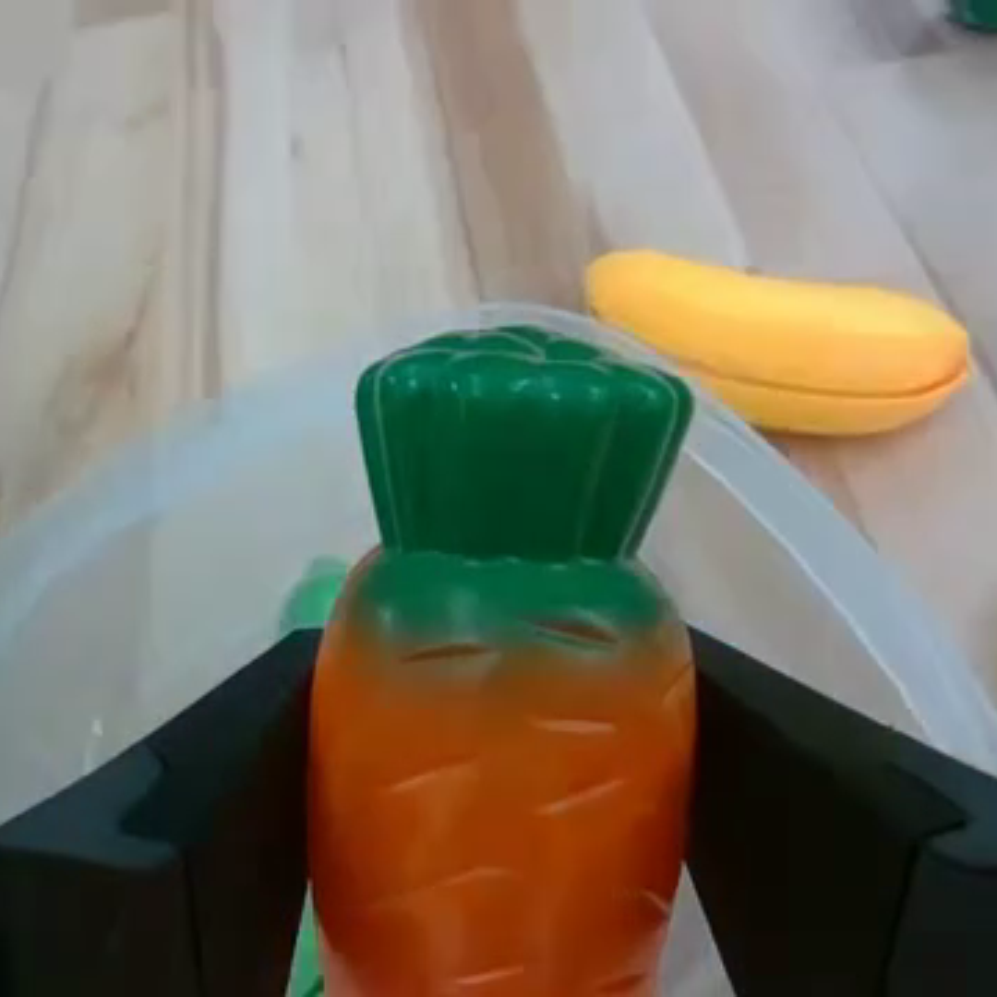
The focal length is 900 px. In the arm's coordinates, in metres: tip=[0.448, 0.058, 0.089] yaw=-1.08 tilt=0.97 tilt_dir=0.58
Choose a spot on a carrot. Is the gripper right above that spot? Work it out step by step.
Carrot: at (505, 724)
Where the gripper would land: (482, 664)
Error right in the image ~ 0.003 m
Error up in the image ~ -0.018 m
Image right, in the arm's axes = (cos(yaw), sin(yaw)) = (cos(-1.08), sin(-1.08)) = (0.471, -0.882)
Image up, in the arm's axes = (-sin(yaw), cos(yaw)) = (0.882, 0.471)
Move = error right * image right + error up * image up = 0.003 * (0.471, -0.882) + (-0.018) * (0.882, 0.471) = (-0.014, -0.011) m
Goal = tip + move = (0.448, 0.058) + (-0.014, -0.011) = (0.434, 0.047) m
Distance to move = sqrt((-0.014)**2 + (-0.011)**2) = 0.018 m
Lined up (within 0.02 m)? 0.018 < 0.02, so yes
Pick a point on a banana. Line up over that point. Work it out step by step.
Banana: at (785, 339)
Where the gripper would land: (482, 664)
Error right in the image ~ 0.073 m
Error up in the image ~ 0.105 m
Image right, in the arm's axes = (cos(yaw), sin(yaw)) = (cos(-1.08), sin(-1.08)) = (0.471, -0.882)
Image up, in the arm's axes = (-sin(yaw), cos(yaw)) = (0.882, 0.471)
Move = error right * image right + error up * image up = 0.073 * (0.471, -0.882) + 0.105 * (0.882, 0.471) = (0.127, -0.015) m
Goal = tip + move = (0.448, 0.058) + (0.127, -0.015) = (0.575, 0.043) m
Distance to move = sqrt(0.127**2 + (-0.015)**2) = 0.128 m
Already lined up (within 0.02 m)? 0.128 >= 0.02, so no
